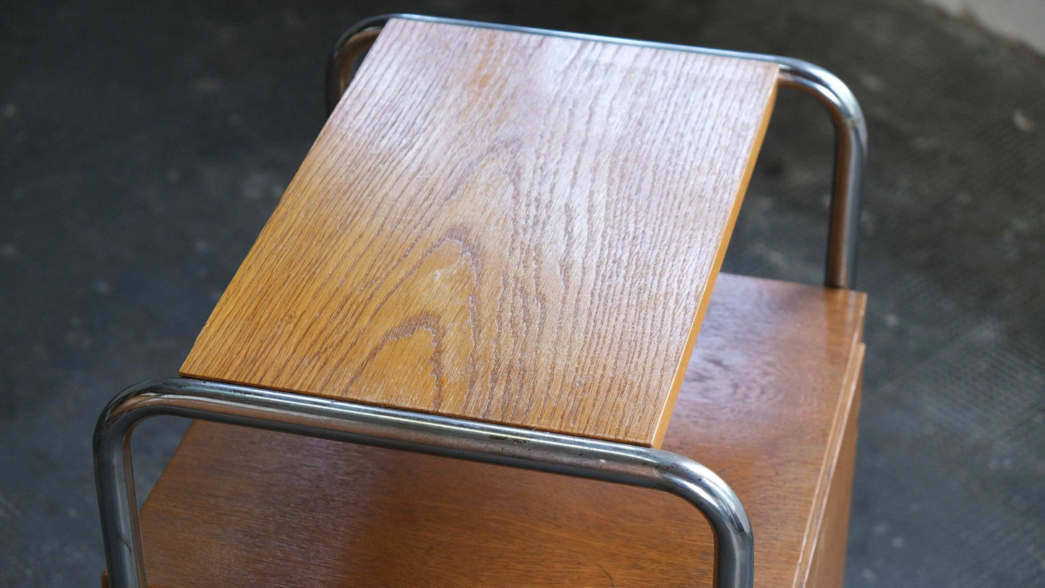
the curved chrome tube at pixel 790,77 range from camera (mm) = 1195
